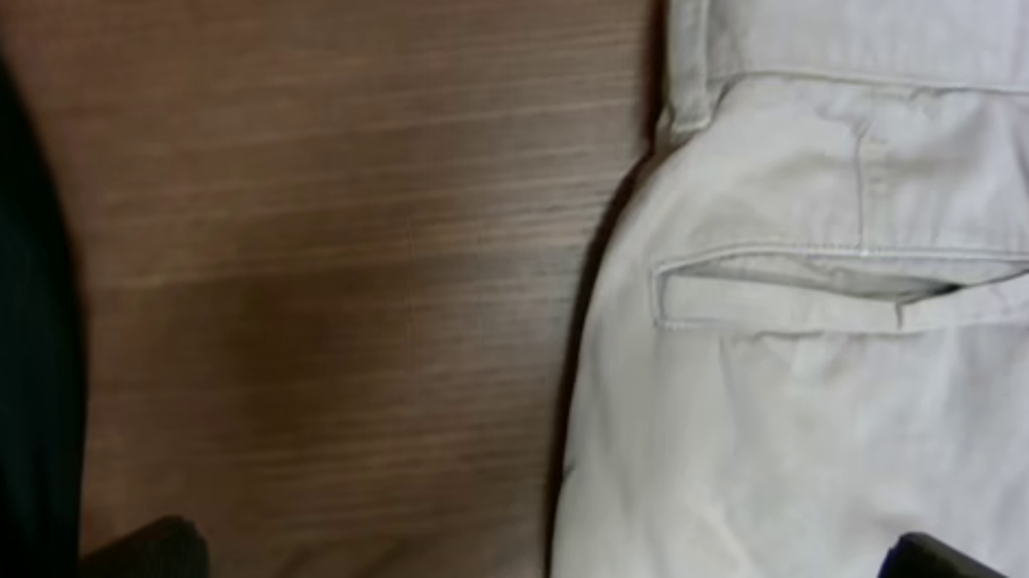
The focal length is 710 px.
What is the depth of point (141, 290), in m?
0.223
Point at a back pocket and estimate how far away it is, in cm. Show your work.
Location: (787, 292)
Edges: (864, 331), (865, 254)
Span in the image = sqrt((865 - 864)^2 + (331 - 254)^2) = 77 px
Actual span ≈ 2.6 cm
Depth = focal length * actual span / span in the image = 710 * 2.6 / 77 = 24.0 cm
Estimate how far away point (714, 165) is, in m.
0.229
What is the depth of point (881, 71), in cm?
23.6
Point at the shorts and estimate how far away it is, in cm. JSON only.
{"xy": [911, 344], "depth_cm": 24.6}
